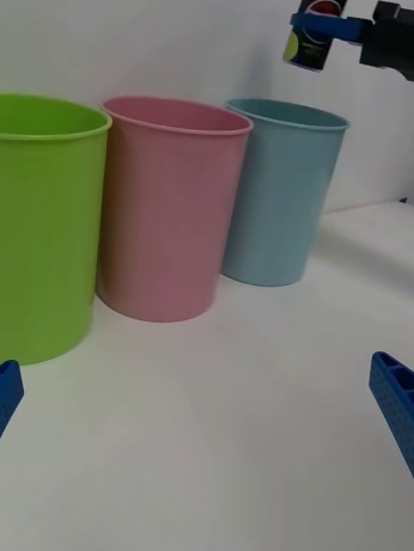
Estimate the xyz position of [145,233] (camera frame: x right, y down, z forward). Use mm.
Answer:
(-62, -43, 470)

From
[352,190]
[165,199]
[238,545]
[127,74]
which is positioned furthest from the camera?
[352,190]

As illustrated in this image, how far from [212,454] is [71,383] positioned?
0.140m

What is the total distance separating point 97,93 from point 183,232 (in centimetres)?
20.7

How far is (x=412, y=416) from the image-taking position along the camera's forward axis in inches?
4.83

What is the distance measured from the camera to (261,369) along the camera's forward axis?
0.474 meters

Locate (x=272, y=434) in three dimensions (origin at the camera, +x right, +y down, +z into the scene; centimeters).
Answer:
(5.4, 13.2, 40.3)

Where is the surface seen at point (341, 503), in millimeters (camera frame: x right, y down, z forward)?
(98, 165, 355)

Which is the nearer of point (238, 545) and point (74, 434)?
point (238, 545)

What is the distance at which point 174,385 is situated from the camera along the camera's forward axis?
43.9cm

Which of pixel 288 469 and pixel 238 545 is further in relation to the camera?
pixel 288 469

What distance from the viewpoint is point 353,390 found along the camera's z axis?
1.515 ft

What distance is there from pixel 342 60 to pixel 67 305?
0.601 metres

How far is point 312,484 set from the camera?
0.365 meters

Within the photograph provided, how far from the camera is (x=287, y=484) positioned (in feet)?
1.194

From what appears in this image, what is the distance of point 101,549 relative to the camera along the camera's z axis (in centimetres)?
30.4

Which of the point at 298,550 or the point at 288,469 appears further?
the point at 288,469

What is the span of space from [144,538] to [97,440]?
85 mm

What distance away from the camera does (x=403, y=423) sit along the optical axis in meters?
0.127

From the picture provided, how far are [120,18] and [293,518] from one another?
0.514 meters

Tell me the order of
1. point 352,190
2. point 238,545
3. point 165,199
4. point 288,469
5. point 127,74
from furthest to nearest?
point 352,190
point 127,74
point 165,199
point 288,469
point 238,545

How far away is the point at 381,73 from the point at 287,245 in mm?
448

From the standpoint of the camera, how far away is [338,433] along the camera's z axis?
412 millimetres
